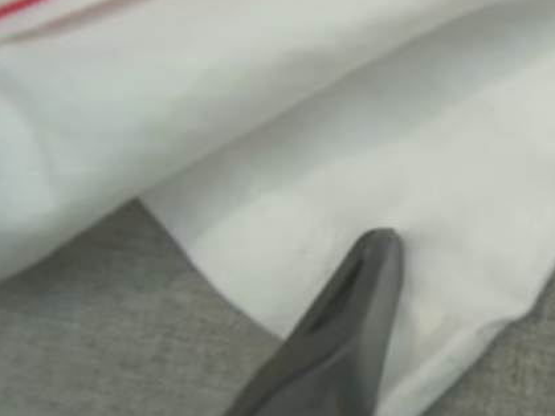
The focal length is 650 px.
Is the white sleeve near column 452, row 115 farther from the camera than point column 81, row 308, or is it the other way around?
point column 81, row 308
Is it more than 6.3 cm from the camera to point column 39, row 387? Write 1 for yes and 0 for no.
1
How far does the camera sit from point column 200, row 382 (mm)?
116 mm
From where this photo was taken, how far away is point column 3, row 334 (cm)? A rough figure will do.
13 cm
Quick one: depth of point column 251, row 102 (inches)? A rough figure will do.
4 in
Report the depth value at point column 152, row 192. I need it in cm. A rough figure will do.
12 cm
